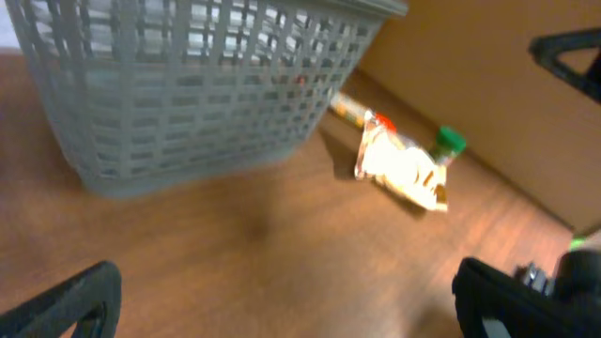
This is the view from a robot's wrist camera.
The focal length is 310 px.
From the camera's point of view, which is nearer: the spot at pixel [441, 163] or the spot at pixel [399, 207]?
The spot at pixel [399, 207]
From the camera's point of view, which is nearer: the spot at pixel [30, 36] or the spot at pixel [125, 242]?
The spot at pixel [30, 36]
From the camera's point of view, which is nearer: the spot at pixel [269, 215] or the spot at pixel [113, 163]?
The spot at pixel [113, 163]
20 centimetres: is the spot at pixel [382, 321] farther than that from the camera? Yes or no?
Yes
How far apart are the spot at pixel [382, 321] and the spot at pixel [113, 163] in real space, point to point?
About 34.7 centimetres
How far apart are the spot at pixel [441, 163] and the spot at pixel [269, 215] in real space, point to point?
About 45.6 centimetres
